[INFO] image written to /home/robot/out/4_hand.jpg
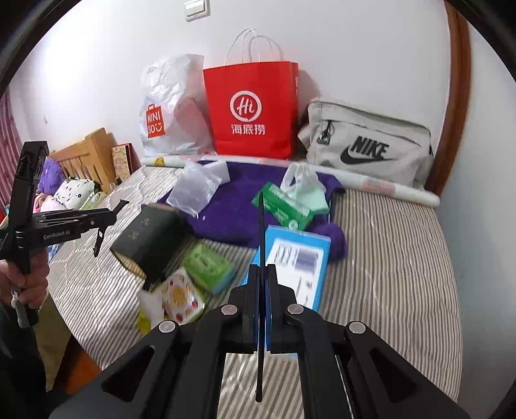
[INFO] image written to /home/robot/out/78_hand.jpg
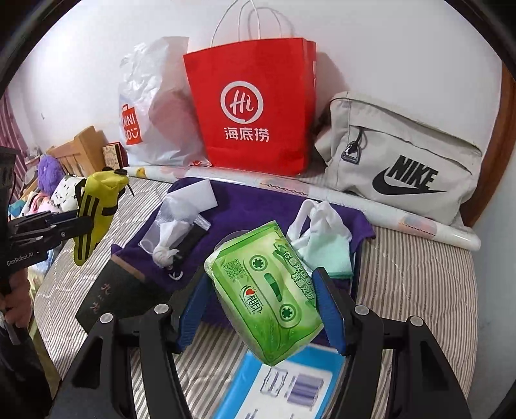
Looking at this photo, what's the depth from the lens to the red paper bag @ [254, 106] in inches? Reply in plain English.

12 inches or so.

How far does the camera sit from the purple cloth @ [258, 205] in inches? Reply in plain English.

It's 13 inches away.

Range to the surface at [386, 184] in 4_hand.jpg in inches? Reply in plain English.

It's roughly 15 inches from the lens.

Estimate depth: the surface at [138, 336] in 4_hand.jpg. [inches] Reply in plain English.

Approximately 8 inches.

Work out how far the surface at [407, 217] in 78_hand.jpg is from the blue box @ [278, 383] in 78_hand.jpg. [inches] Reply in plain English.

They're about 12 inches apart.

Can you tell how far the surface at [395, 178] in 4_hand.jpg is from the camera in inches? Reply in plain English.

It's 15 inches away.

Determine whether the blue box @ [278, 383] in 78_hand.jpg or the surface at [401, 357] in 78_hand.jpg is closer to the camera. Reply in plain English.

The surface at [401, 357] in 78_hand.jpg.

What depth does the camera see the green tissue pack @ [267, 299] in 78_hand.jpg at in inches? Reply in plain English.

The depth is 4 inches.

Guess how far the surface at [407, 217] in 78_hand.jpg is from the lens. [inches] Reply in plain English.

Maybe 10 inches.

